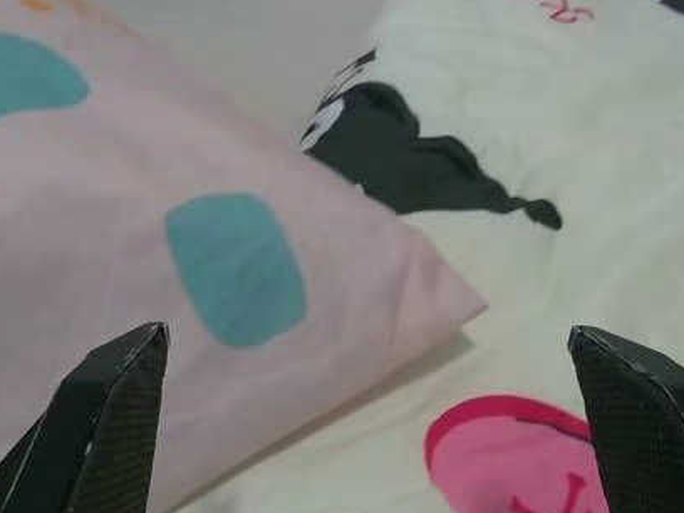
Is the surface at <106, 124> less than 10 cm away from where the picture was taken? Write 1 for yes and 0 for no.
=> 0
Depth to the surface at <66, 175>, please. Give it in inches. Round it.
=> approx. 7 in
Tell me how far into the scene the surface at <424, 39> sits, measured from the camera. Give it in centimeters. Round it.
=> approx. 48 cm
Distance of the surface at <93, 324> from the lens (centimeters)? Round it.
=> approx. 18 cm
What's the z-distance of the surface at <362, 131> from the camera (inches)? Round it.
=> approx. 15 in
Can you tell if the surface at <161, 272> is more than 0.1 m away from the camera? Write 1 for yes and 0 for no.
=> 1
